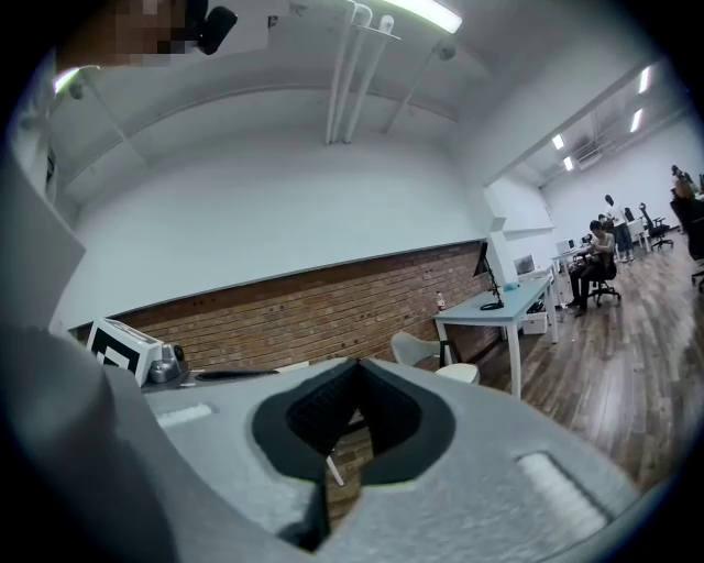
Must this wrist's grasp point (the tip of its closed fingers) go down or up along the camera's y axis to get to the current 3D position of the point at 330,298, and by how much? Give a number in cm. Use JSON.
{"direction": "down", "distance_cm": 11.2}

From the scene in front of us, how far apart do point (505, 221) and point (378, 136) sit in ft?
7.308

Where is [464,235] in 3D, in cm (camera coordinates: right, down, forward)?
(130.6, -50.0, 172.9)

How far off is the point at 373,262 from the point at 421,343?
2.626 feet

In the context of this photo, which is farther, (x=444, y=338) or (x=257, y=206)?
(x=444, y=338)

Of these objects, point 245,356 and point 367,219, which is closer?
point 245,356

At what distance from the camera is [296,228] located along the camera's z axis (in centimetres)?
121.7

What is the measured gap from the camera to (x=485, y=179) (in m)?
1.669

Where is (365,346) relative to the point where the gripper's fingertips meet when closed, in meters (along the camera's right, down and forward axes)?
(0.100, 0.519, 1.209)

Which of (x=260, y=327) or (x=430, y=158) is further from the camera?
(x=430, y=158)

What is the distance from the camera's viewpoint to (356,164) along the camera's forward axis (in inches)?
59.40

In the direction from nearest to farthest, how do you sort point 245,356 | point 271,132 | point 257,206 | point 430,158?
1. point 245,356
2. point 257,206
3. point 271,132
4. point 430,158

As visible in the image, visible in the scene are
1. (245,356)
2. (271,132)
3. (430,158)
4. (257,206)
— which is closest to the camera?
(245,356)

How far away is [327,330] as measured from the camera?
126.5cm

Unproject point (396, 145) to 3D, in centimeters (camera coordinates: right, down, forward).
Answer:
(53.6, -169.1, 175.8)

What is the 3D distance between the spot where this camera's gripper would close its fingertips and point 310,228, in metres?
1.270

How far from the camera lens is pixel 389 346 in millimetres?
1369

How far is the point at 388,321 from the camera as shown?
4.635 ft

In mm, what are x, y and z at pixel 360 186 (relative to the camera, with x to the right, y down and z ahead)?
(55, -869, 1457)

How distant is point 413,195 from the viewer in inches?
63.79

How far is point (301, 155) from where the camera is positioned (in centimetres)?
136.2

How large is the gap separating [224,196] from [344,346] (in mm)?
1604

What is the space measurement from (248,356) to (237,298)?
1.494 ft

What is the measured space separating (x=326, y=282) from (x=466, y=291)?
1608 millimetres

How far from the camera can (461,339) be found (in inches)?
62.32

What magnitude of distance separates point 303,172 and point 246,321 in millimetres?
1362

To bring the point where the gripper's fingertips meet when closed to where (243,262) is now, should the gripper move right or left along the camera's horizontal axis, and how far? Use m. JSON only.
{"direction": "left", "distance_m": 0.793}
